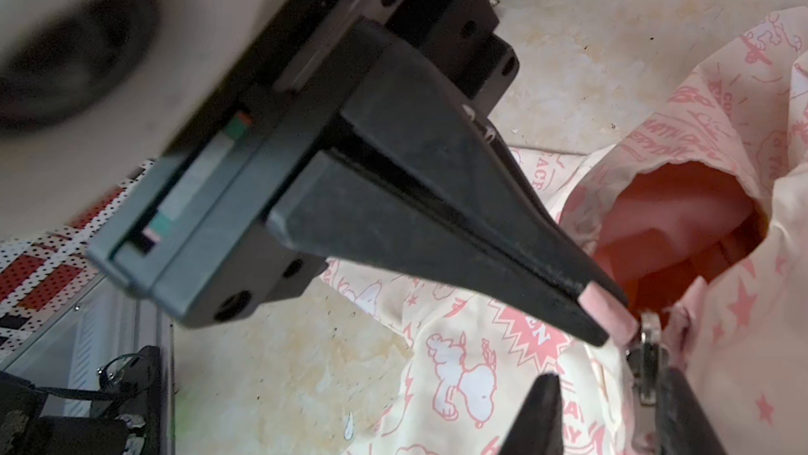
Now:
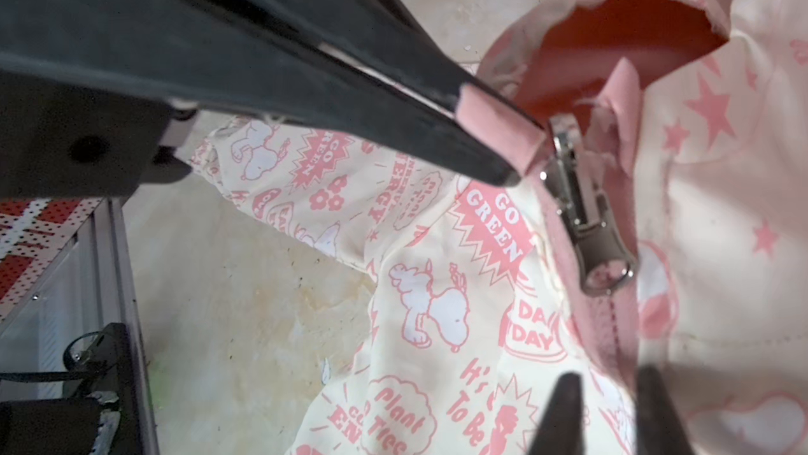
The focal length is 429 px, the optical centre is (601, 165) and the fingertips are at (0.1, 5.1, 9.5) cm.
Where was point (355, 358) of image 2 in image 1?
[383, 420]
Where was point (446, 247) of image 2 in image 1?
[480, 322]
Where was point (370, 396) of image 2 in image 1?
out of view
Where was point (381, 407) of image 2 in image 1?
out of view
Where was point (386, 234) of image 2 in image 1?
[425, 301]
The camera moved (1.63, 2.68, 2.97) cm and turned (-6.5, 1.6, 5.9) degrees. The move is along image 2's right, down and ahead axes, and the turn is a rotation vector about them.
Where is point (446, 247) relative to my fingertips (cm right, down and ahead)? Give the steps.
Same point in image 1: (480, 322)
Lens distortion: small
Corrected for the turn = (480, 322) rotated by (6.5, -1.6, -5.9) degrees = (485, 282)
Disparity in x = 485 - 446 = 39 px
Pixels from centre = 485 - 601 = -116 px
Depth = (focal length * move right - pixels from centre * move ahead) / disparity = (429 * 1.63 - (-116) * 2.97) / 39 = (699.27 - (-344.52)) / 39 = 1043.79 / 39 = 26.8 cm
Right of the camera: about -9.7 cm
Down from the camera: about 4.8 cm
Offset = (right, down, depth) - fingertips = (-9.7, 4.8, 26.8) - (0.1, 5.1, 9.5) = (-9.8, -0.3, 17.3) cm
Is that point where the fingertips would close? no
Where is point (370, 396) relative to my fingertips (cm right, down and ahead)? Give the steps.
Same point in image 1: out of view, so can't triangulate
Depth: about 23.8 cm
Right of the camera: about -12.9 cm
Down from the camera: about 12.0 cm
Offset = (right, down, depth) - fingertips = (-12.9, 12.0, 23.8) - (0.1, 5.1, 9.5) = (-13.0, 6.9, 14.3) cm
Is that point where the fingertips would close? no
